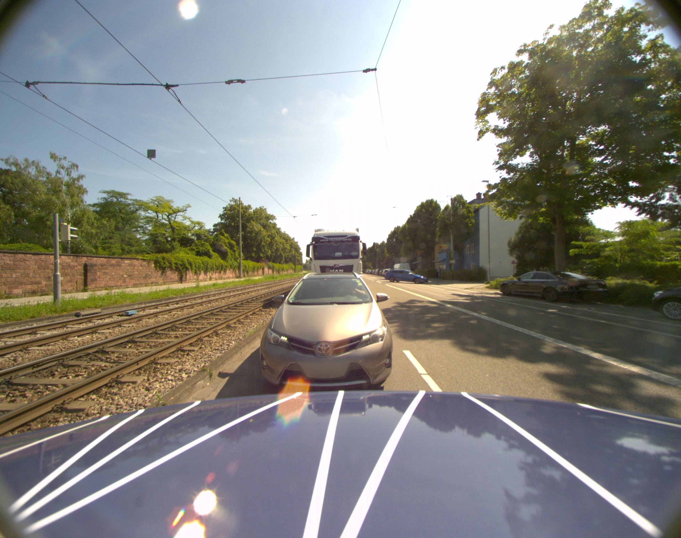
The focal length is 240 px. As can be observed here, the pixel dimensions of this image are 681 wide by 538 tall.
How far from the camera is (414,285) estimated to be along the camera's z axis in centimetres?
2219

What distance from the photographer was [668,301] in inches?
287

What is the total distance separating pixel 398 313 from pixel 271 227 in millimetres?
58311

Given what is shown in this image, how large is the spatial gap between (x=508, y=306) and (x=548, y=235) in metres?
13.0

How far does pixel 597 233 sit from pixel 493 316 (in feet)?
47.3

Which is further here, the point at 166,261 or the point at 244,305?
the point at 166,261

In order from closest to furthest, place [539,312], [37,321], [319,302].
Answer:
[319,302], [37,321], [539,312]

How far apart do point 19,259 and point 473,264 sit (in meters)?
39.6

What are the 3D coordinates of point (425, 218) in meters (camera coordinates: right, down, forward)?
(13.72, -8.66, 39.27)

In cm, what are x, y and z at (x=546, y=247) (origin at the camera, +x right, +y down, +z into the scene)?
(1604, -190, 1874)

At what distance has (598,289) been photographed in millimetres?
10082

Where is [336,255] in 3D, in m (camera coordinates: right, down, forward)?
(-0.25, -0.74, 11.35)

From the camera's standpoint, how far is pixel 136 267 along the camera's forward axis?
16796 mm

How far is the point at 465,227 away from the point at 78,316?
3254 centimetres

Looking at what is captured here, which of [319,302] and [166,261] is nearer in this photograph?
[319,302]

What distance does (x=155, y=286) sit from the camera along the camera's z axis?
60.3 feet

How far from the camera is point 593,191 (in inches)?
513

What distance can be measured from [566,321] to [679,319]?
2970 mm

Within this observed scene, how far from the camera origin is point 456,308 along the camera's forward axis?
9302 mm

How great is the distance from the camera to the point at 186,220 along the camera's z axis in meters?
39.1

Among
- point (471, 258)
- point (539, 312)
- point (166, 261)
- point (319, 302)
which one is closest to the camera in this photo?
point (319, 302)

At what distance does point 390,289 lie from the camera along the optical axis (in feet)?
59.2

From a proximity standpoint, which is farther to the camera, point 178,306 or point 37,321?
point 178,306
